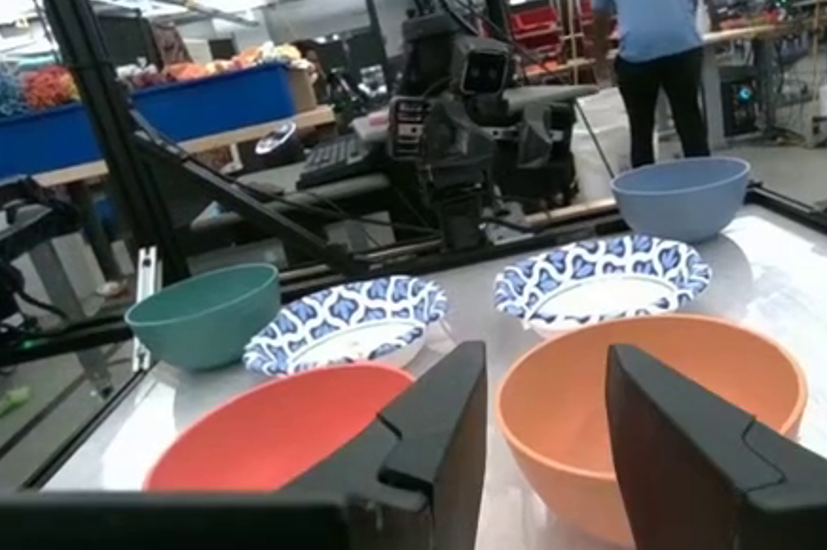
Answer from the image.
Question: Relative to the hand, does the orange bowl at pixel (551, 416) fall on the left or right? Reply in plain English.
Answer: To center on the orange bowl at pixel (551, 416), the arm must translate right.

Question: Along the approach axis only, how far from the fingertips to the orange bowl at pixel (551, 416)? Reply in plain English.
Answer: The orange bowl at pixel (551, 416) lies ahead of the gripper tips, along the gripper axis, by 20.8 cm.

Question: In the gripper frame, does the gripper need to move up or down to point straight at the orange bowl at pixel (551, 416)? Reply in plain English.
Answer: In the gripper frame, pointing straight at the orange bowl at pixel (551, 416) requires the gripper to move down.

